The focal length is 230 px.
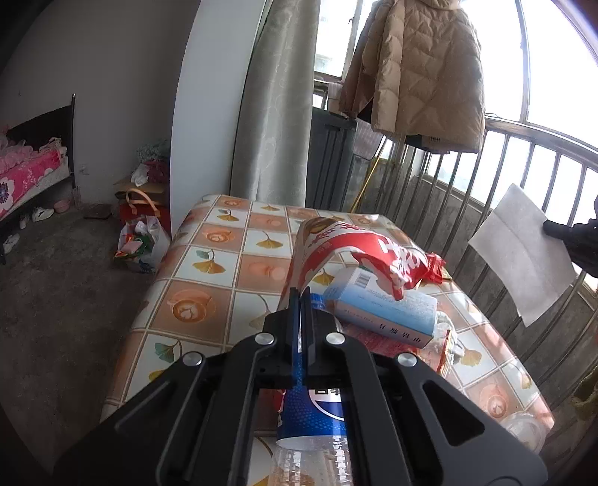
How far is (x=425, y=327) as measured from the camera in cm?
23.1

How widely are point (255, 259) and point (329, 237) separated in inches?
10.84

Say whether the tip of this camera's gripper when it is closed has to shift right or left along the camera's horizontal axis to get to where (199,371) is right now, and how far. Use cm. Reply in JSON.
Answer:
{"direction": "left", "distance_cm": 3.2}

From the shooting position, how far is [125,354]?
16.6 cm

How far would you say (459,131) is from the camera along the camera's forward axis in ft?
2.13

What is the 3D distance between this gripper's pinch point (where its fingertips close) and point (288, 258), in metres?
0.28

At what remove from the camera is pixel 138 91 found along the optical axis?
1.04 metres

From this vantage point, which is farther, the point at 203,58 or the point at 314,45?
the point at 314,45

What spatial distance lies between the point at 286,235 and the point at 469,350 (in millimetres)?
416

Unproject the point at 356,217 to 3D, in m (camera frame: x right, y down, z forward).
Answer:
(0.172, -0.067, 0.690)

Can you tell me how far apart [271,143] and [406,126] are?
57.0 centimetres

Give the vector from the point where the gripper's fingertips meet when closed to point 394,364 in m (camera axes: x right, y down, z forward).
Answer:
(0.031, 0.007, -0.067)

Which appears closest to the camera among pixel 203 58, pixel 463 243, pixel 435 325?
pixel 435 325

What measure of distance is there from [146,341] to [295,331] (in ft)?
0.68

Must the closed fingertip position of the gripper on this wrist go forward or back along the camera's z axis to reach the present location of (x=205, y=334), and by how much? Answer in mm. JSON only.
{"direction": "forward", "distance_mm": 94}

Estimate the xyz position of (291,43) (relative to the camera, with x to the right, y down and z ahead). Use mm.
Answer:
(-38, -830, 713)

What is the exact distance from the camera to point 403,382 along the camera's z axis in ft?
0.18

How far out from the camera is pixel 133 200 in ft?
2.93

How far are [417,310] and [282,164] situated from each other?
2.660ft

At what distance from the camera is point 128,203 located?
2.945 ft

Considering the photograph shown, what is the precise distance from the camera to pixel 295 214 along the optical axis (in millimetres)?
615

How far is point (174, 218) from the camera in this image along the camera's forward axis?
950 millimetres

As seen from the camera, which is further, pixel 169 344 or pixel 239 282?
pixel 239 282

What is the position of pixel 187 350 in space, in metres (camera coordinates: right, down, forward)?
(-0.118, 0.117, 0.198)

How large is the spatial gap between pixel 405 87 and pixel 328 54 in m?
0.94

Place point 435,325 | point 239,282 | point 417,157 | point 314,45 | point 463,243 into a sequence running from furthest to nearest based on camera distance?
point 417,157 > point 463,243 > point 314,45 > point 239,282 > point 435,325

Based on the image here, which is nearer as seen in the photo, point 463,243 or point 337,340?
point 337,340
